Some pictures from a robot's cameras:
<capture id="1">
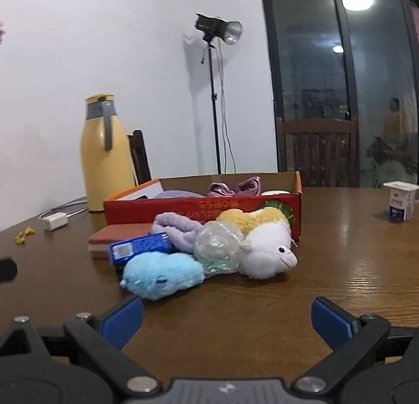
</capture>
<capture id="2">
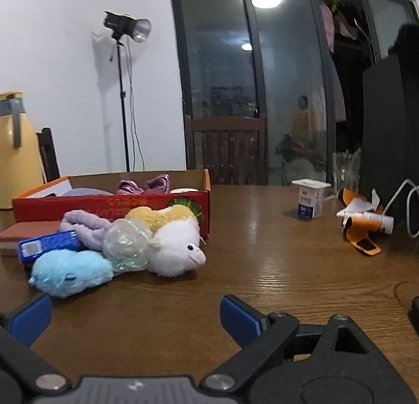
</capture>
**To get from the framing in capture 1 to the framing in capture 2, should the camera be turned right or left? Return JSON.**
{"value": "right"}

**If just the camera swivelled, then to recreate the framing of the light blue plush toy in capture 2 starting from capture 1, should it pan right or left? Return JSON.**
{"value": "right"}

